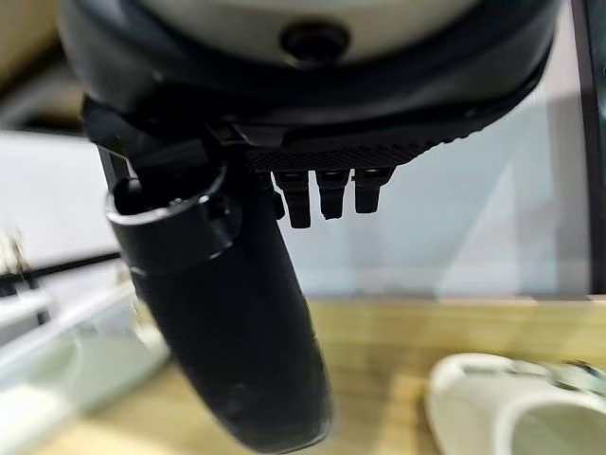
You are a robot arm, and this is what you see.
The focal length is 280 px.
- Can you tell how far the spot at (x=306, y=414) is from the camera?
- 8.4 cm or so.
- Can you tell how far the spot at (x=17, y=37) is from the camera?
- 18.3 cm or so.
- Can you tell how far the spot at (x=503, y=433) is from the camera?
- 15.3 cm or so.
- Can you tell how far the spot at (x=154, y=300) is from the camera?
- 6.2 cm or so.
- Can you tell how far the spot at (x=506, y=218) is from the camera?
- 23.8 cm or so.
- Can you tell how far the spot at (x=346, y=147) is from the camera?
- 6.3 cm or so.
